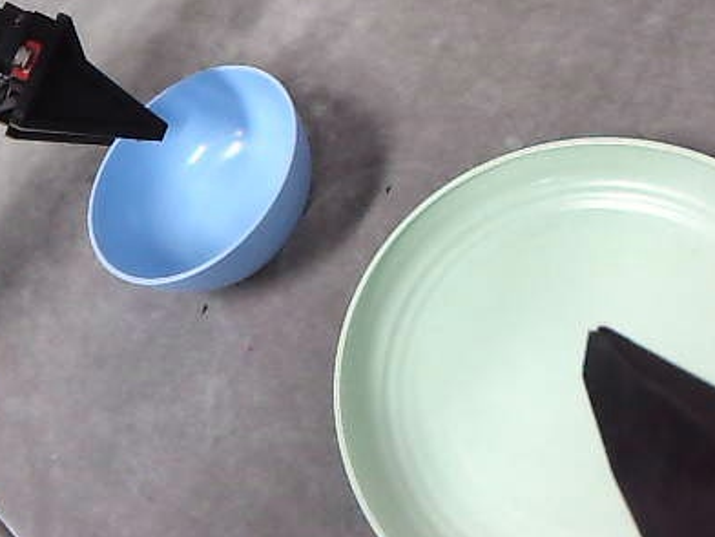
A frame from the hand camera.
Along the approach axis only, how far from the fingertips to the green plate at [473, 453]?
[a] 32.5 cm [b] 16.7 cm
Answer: [b] 16.7 cm
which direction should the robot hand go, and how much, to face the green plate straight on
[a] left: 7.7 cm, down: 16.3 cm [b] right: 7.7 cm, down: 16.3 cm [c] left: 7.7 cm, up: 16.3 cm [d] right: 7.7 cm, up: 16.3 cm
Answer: [b] right: 7.7 cm, down: 16.3 cm
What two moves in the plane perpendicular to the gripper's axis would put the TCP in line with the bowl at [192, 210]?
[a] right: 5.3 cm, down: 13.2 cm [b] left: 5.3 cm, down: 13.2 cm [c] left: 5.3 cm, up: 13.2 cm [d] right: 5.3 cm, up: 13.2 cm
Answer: [b] left: 5.3 cm, down: 13.2 cm
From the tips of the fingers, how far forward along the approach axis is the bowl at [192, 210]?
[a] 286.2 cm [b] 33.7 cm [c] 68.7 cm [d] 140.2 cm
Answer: [b] 33.7 cm
